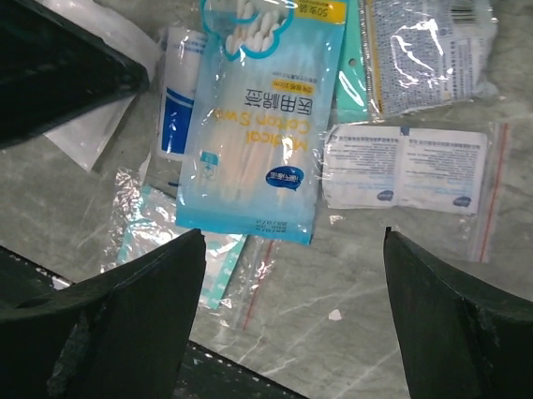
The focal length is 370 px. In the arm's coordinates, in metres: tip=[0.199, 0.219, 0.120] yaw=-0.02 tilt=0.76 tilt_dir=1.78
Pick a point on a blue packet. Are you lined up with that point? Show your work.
Blue packet: pixel (273, 22)
Going straight down, the gripper lands at: (330, 202)
Gap right in the picture ≈ -0.034 m
Gap up in the picture ≈ 0.112 m
Picture right, in the arm's axes = (cos(yaw), sin(yaw)) = (cos(-0.02), sin(-0.02)) = (1.000, -0.020)
Picture up, in the arm's axes = (-sin(yaw), cos(yaw)) = (0.020, 1.000)
Move = gap right * picture right + gap up * picture up = -0.034 * (1.000, -0.020) + 0.112 * (0.020, 1.000) = (-0.032, 0.113) m
Target = tip + move = (0.199, 0.219) + (-0.032, 0.113) = (0.167, 0.332) m
Distance to move = sqrt((-0.032)^2 + 0.113^2) = 0.117 m
Lined up (within 0.02 m)? 0.117 >= 0.02, so no
